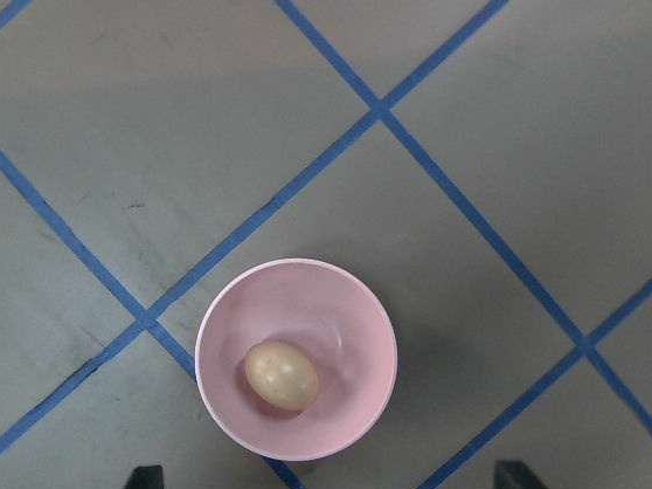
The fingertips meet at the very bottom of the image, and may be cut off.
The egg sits twenty centimetres from the gripper's fingertips.
